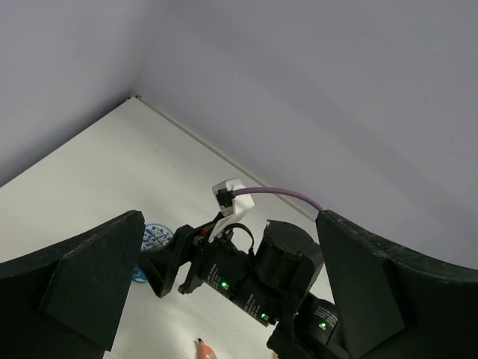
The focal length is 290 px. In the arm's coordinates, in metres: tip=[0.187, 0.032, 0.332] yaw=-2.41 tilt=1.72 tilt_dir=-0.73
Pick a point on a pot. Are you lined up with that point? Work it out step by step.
Pot: pixel (155, 238)
Going straight down, the gripper lands: below the image
Offset right in the image ≈ 0.041 m
Offset up in the image ≈ 0.218 m
Image right, in the arm's axes = (cos(yaw), sin(yaw)) = (cos(-2.41), sin(-2.41)) = (-0.744, -0.668)
Image up, in the arm's axes = (-sin(yaw), cos(yaw)) = (0.668, -0.744)
Move = offset right × image right + offset up × image up = 0.041 × (-0.744, -0.668) + 0.218 × (0.668, -0.744) = (0.115, -0.190) m
Target = tip + move = (0.187, 0.032) + (0.115, -0.190) = (0.302, -0.158) m
Length of the move = √(0.115² + (-0.190)²) = 0.222 m
Lined up (within 0.02 m)? 0.222 ≥ 0.02, so no
